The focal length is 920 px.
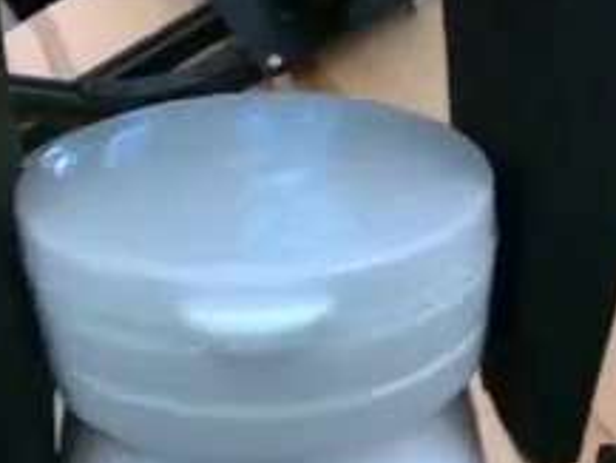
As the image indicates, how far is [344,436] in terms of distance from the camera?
6.7 centimetres

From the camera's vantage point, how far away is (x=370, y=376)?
66mm

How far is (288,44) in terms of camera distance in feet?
2.02

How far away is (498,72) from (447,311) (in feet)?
0.09

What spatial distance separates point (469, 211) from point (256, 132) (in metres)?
0.02

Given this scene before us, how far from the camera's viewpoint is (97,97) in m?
0.58

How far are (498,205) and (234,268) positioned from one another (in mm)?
30

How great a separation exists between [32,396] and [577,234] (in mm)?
46

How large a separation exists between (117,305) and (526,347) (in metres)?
0.04

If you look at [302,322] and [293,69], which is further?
[293,69]

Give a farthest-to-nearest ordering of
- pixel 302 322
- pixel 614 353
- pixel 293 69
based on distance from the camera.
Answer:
pixel 293 69 → pixel 614 353 → pixel 302 322

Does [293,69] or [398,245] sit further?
[293,69]

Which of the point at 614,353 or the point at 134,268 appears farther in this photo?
the point at 614,353

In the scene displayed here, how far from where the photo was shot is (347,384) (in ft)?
0.21

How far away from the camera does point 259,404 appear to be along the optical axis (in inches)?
2.57

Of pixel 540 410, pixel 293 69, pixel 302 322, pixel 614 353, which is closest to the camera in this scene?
pixel 302 322

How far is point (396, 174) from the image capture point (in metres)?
0.08

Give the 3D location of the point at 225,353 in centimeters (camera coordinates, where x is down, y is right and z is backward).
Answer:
(0.9, -0.6, -6.3)

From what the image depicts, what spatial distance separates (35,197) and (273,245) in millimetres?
21

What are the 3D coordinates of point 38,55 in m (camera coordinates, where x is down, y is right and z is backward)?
(-0.130, -0.202, -0.696)

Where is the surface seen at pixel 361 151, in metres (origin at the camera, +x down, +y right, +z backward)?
(-0.007, 0.005, -0.080)

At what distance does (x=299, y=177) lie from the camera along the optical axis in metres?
0.08

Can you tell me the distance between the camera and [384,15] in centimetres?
63.0
